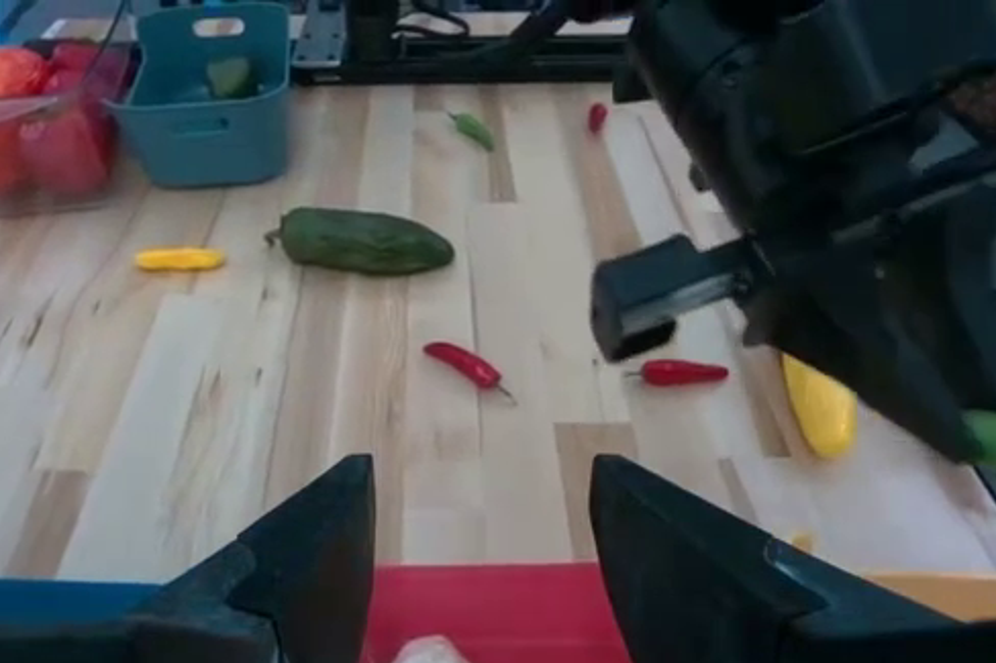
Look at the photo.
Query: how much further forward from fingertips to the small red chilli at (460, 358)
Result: ~29.6cm
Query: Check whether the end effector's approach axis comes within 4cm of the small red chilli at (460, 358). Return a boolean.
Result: false
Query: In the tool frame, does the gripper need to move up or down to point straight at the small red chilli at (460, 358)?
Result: down
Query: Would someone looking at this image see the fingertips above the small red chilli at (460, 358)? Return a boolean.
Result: false
